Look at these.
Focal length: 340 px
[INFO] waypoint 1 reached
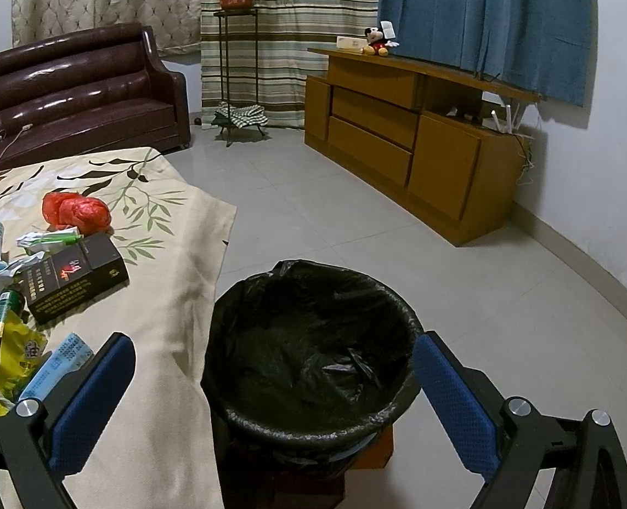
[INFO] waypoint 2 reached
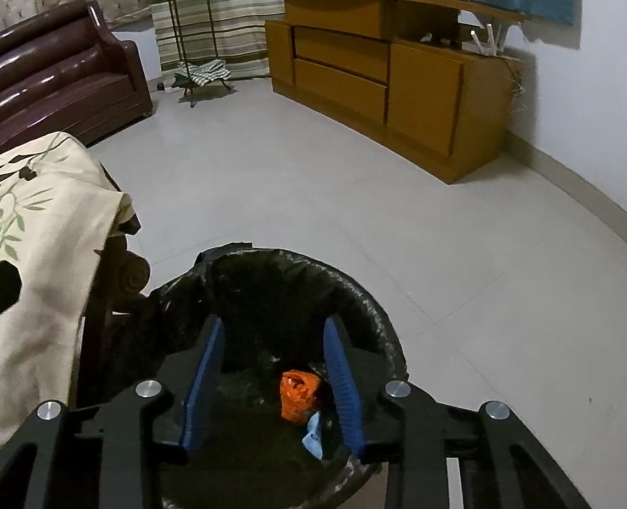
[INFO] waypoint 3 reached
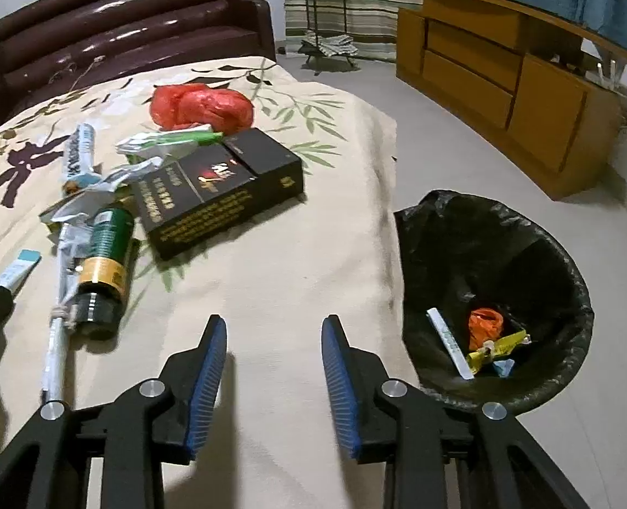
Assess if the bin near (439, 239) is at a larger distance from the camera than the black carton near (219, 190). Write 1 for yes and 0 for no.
1
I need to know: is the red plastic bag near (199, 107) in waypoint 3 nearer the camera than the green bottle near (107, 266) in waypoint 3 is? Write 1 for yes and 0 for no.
0
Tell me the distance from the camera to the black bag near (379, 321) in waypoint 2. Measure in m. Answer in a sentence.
It's 0.25 metres away.
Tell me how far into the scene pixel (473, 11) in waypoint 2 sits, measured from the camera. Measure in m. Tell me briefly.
Around 0.82 metres.
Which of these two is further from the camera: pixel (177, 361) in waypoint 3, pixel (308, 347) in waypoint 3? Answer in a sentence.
Pixel (308, 347) in waypoint 3, it's more distant.
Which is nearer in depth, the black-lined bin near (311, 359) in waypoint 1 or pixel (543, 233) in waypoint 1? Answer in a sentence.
The black-lined bin near (311, 359) in waypoint 1 is nearer.
